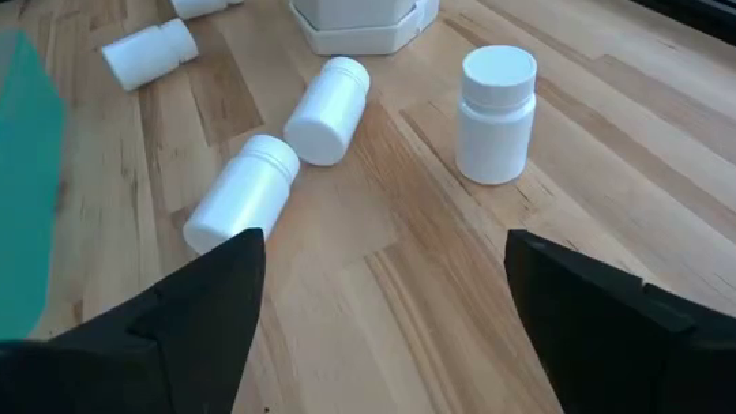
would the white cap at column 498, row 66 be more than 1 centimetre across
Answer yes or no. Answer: yes
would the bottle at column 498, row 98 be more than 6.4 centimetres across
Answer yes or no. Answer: no
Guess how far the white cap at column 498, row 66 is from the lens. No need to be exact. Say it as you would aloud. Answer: twenty-two centimetres
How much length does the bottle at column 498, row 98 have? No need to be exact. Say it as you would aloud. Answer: eight centimetres
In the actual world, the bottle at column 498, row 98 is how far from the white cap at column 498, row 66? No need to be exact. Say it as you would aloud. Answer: two centimetres
